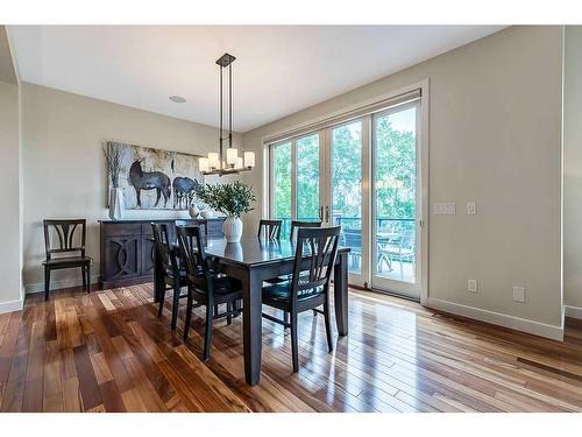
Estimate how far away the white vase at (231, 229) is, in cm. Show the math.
Endpoints: (233, 216), (233, 243)
Actual span ≈ 26.9 cm
Span in the image = 243 − 216 = 27 px
Focal length ≈ 270 px
Depth = focal length × actual span ÷ span in the image = 270 × 26.9 ÷ 27 = 269.0 cm
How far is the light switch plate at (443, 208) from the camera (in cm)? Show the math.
Endpoints: (431, 208), (456, 208)
Actual span ≈ 25.5 cm
Span in the image = 456 − 431 = 25 px
Depth = focal length × actual span ÷ span in the image = 270 × 25.5 ÷ 25 = 275.4 cm
